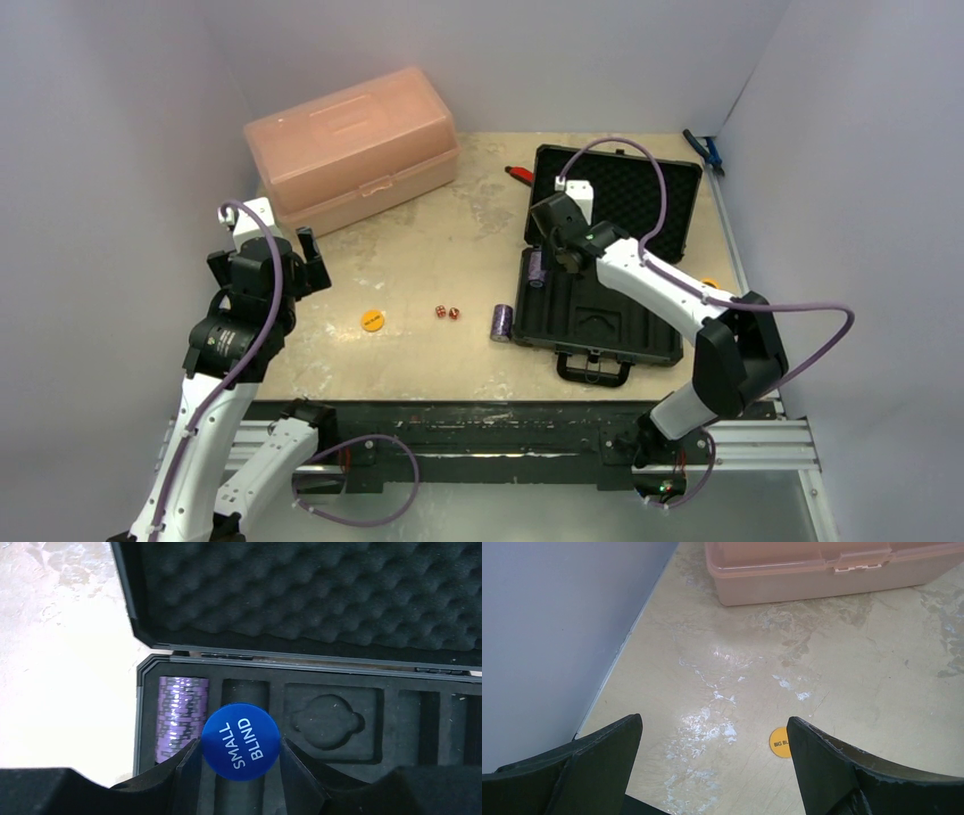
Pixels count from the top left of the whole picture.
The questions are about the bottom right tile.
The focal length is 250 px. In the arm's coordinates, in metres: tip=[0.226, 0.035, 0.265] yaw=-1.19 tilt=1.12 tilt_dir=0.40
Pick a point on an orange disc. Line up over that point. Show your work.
Orange disc: at (779, 742)
Spot straight below the gripper: (726, 739)
Error right in the picture ~ 0.086 m
Error up in the picture ~ -0.004 m
Picture right, in the arm's axes = (cos(yaw), sin(yaw)) = (cos(-1.19), sin(-1.19)) = (0.372, -0.928)
Picture up, in the arm's axes = (-sin(yaw), cos(yaw)) = (0.928, 0.372)
Move = error right * picture right + error up * picture up = 0.086 * (0.372, -0.928) + (-0.004) * (0.928, 0.372) = (0.028, -0.081) m
New position = tip + move = (0.226, 0.035) + (0.028, -0.081) = (0.254, -0.046) m
Length of the move = sqrt(0.028**2 + (-0.081)**2) = 0.086 m
Lined up before moving (within 0.02 m)? 0.086 >= 0.02, so no
